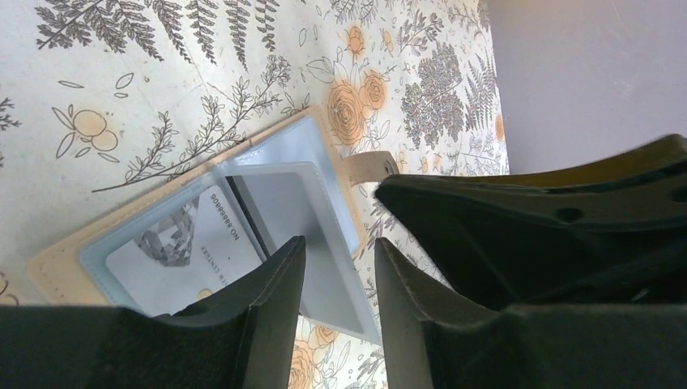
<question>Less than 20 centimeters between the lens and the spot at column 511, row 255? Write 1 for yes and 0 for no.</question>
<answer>1</answer>
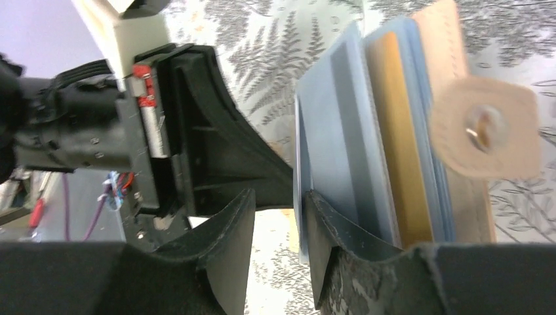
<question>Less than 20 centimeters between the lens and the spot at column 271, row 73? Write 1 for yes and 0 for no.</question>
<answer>0</answer>
